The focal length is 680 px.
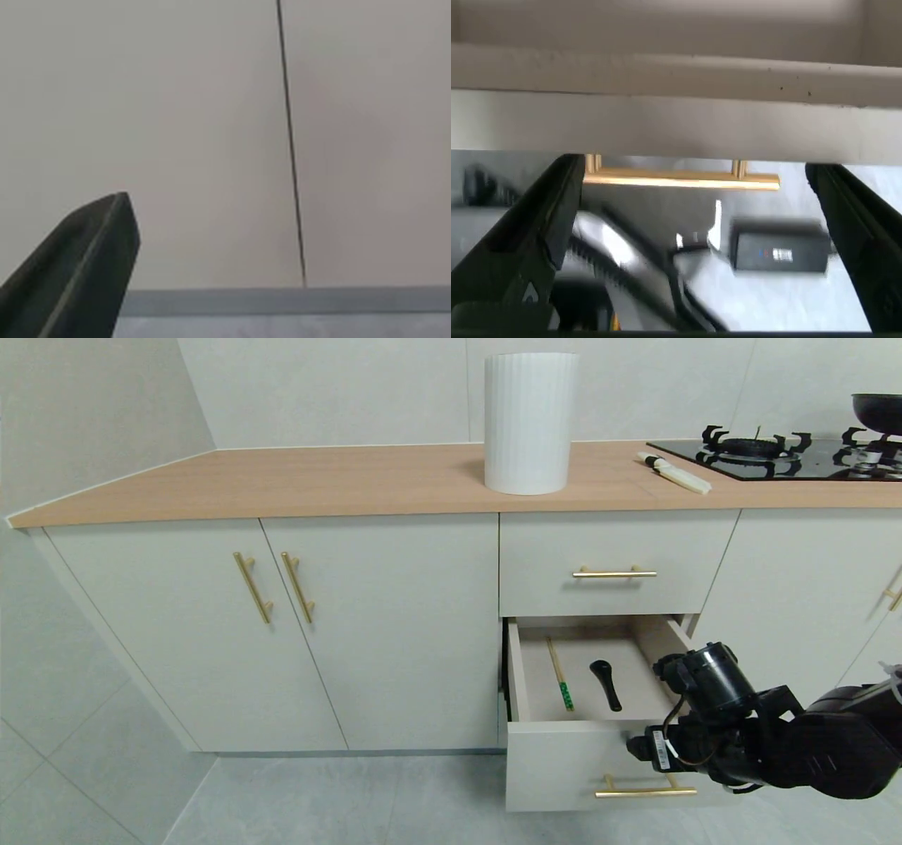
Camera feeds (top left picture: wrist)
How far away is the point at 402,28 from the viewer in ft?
2.119

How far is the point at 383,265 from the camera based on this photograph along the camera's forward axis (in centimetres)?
84.6

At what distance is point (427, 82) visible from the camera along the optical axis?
677 mm

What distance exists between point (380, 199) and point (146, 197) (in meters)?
0.271

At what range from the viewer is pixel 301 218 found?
0.811 m

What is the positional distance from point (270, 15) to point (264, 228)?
0.274 meters

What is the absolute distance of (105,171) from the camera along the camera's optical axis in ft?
2.605

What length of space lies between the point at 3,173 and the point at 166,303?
12.39 inches

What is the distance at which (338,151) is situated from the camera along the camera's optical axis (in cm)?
74.4

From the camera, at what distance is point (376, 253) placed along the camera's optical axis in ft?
2.727

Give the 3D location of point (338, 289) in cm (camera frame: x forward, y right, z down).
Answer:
(94.4, 16.2, 17.0)

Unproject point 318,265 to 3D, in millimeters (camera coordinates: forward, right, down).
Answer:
(859, 120, 125)

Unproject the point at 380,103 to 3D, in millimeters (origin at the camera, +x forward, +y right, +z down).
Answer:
(700, 163, -68)

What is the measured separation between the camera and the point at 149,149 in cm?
77.0

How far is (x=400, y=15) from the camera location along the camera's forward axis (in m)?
0.639
